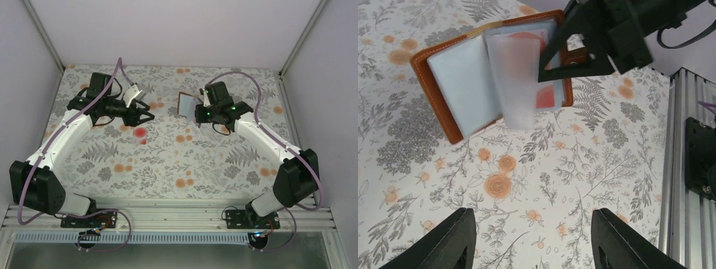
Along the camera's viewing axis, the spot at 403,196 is 31 centimeters out.
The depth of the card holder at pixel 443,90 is 22 centimeters.
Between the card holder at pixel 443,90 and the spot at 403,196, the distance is 18 centimeters.
